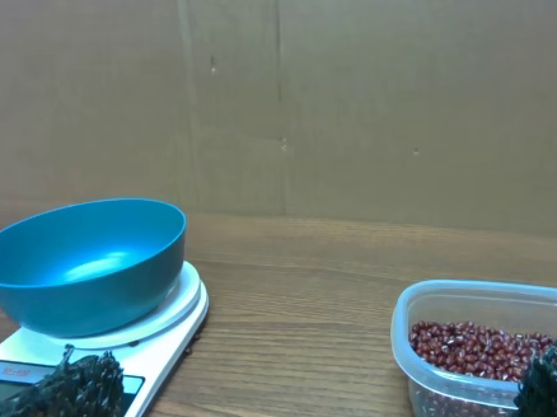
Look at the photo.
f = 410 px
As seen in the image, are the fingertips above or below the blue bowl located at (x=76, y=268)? below
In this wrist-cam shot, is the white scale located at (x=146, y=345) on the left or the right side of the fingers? left
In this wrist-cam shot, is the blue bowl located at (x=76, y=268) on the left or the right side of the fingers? left
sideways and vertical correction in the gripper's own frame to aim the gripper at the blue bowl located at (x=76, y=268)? 250 millimeters left, 139 millimeters down
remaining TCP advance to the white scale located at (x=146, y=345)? about 201 millimeters
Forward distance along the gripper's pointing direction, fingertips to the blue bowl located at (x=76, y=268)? about 285 millimeters
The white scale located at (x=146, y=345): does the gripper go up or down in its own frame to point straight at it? down
